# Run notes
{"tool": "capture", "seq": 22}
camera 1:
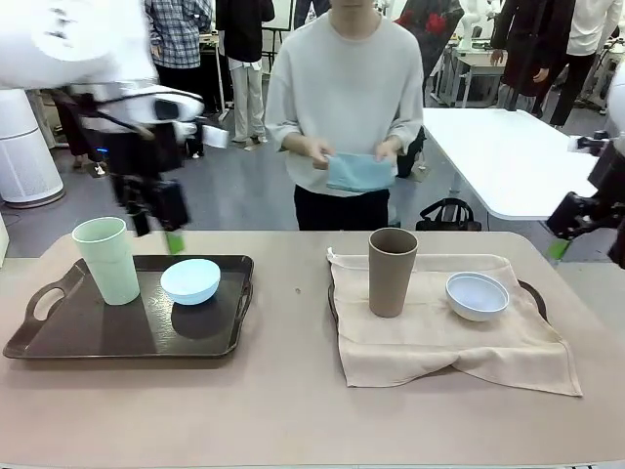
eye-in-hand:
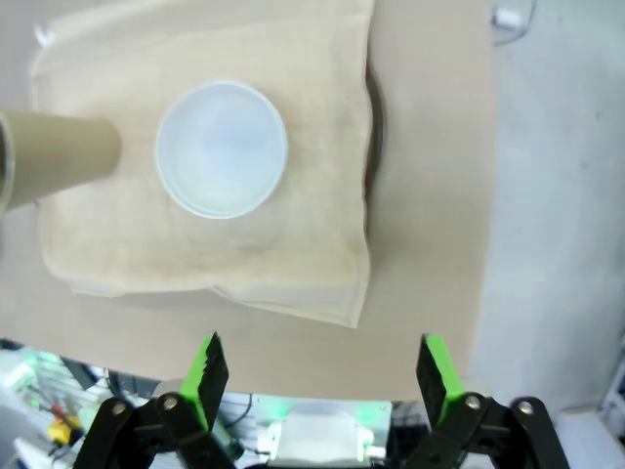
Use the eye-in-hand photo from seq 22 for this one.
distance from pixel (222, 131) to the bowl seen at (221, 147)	1.5 centimetres
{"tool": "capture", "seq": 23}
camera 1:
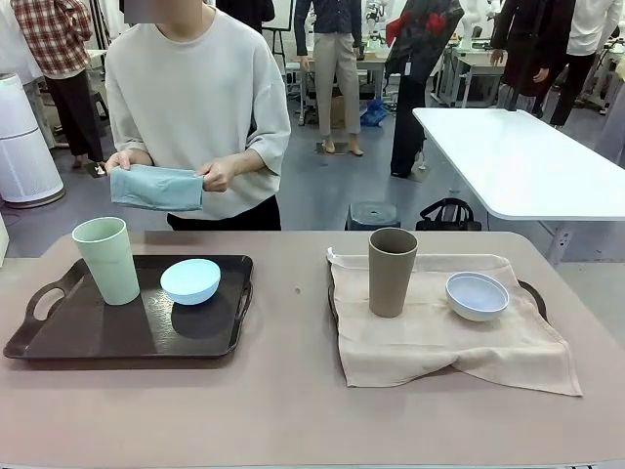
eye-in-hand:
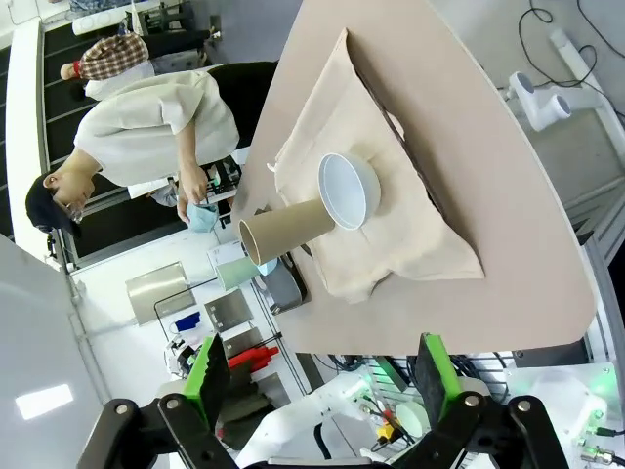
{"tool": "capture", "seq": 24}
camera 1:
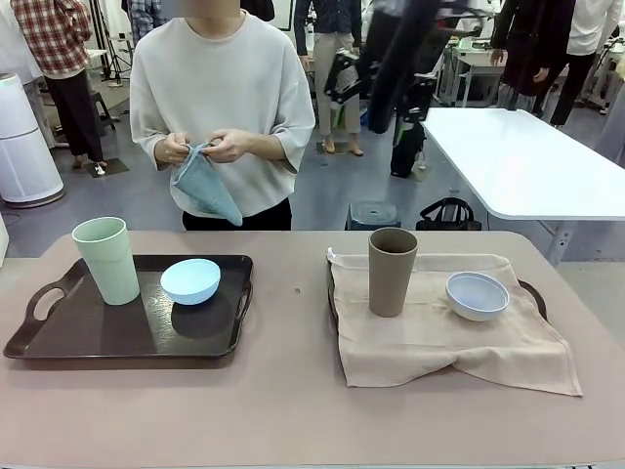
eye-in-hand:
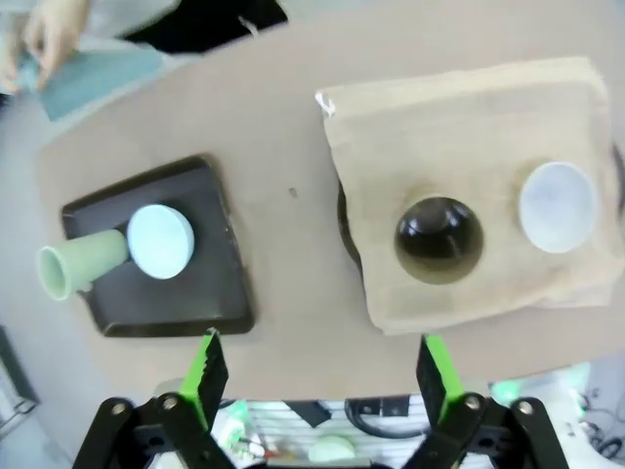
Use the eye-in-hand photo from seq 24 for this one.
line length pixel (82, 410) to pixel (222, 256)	294.0 centimetres
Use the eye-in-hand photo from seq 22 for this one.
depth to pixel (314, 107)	30.6 centimetres
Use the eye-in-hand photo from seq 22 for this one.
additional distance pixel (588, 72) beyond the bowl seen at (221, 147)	66.5 centimetres
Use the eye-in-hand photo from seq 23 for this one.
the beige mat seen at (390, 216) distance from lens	49.8 centimetres
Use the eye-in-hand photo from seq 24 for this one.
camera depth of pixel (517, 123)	39.1 centimetres
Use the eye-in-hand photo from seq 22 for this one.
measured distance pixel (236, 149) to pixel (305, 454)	44.4 centimetres
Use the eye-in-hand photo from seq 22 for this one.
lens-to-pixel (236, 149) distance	31.4 centimetres
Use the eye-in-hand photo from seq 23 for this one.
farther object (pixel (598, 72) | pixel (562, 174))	Pixel (562, 174)
